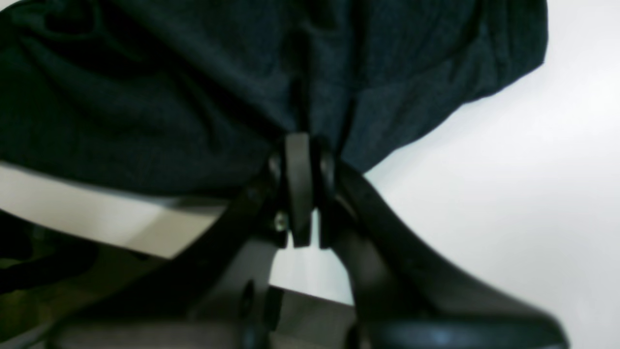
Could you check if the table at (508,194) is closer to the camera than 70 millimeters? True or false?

false

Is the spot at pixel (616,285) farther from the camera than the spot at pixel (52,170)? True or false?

false

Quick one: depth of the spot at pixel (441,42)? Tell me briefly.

It's about 137 millimeters away.

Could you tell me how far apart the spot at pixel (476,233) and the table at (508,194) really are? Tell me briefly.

Close to 26 millimeters.

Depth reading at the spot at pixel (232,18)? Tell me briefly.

It's about 137 millimeters away.

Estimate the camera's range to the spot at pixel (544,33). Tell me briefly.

Somewhere near 128 millimeters.

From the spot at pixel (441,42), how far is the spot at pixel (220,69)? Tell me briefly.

About 114 millimeters.

